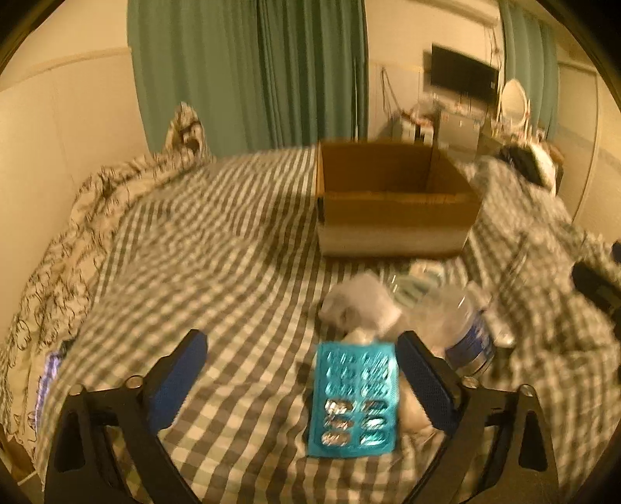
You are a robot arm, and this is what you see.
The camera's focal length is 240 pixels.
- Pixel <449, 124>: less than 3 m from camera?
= yes
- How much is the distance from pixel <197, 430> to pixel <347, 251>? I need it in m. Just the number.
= 0.263
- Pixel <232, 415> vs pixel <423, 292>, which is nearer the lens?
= pixel <232, 415>
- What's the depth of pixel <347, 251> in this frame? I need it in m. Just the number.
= 0.308
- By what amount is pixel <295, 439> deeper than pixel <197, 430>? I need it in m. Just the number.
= 0.025
